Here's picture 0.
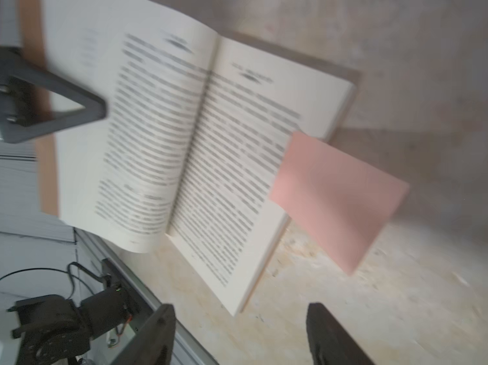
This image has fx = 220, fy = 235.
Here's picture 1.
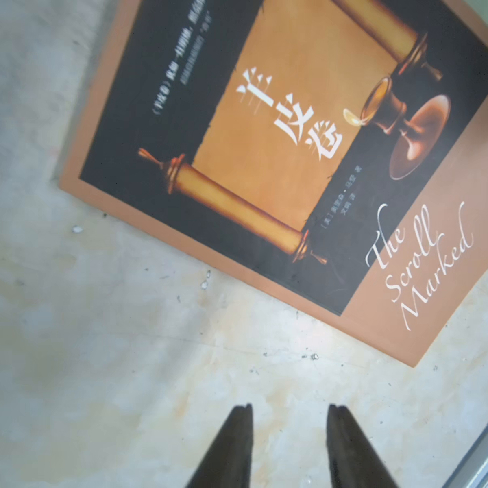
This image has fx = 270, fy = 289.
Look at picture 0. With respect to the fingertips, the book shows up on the left side of the frame.
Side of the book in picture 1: right.
